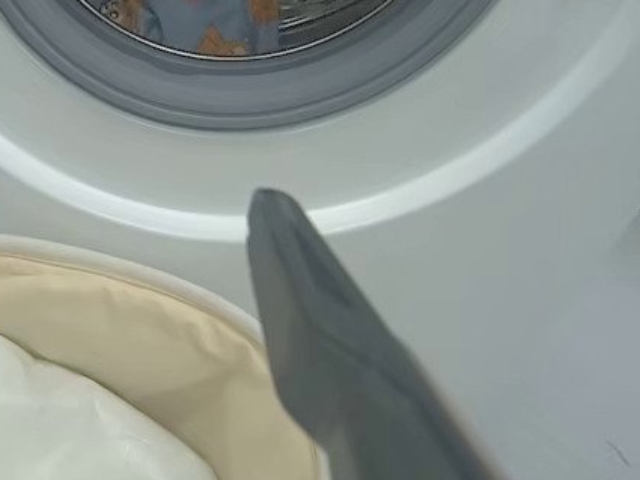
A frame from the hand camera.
### If I'm looking through this camera, how far away is the surface at [435, 158]? Answer in inches. Just the number.
20.1

### Estimate depth: the surface at [297, 169]. Answer in inches. Just the number.
20.4

### For this image, determine the depth of the surface at [463, 199]. Answer in inches. Just the number.
20.1

### What is the depth value of the surface at [276, 164]? Answer in inches. Just the number.
20.3

